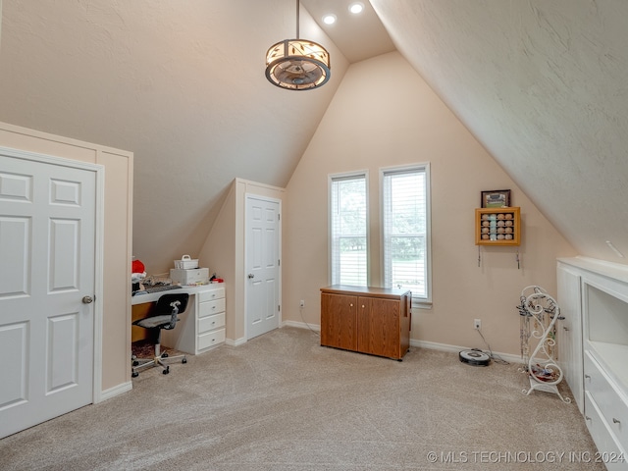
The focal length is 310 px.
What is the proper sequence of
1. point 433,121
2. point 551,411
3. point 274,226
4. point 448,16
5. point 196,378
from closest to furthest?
1. point 448,16
2. point 551,411
3. point 196,378
4. point 433,121
5. point 274,226

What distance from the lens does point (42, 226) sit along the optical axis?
2418mm

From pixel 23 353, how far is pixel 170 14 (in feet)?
9.30

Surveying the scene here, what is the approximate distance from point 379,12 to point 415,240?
2.63 m

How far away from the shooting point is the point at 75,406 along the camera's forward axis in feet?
8.46

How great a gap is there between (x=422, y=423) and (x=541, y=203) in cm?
231

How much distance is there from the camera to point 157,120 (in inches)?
117

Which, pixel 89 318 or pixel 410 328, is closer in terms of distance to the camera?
pixel 89 318

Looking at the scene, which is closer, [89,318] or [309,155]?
[89,318]

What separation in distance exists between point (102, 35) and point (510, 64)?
105 inches

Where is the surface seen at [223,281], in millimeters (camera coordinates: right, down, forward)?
(-1257, 632, 4297)

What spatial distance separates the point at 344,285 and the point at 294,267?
92 centimetres

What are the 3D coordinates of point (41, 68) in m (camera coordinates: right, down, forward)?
(-1.91, -1.18, 2.18)

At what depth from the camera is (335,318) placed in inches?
159

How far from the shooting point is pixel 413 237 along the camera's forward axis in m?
4.18

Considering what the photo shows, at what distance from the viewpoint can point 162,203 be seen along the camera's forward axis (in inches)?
144

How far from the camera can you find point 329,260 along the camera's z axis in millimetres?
4715

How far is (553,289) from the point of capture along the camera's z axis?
11.2 feet

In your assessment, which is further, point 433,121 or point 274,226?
point 274,226

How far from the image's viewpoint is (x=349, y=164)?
4.57 meters

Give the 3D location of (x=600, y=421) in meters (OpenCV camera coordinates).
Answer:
(1.77, 1.15, 1.92)

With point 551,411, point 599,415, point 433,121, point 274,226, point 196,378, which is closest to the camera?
point 599,415

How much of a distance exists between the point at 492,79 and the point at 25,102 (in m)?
3.15
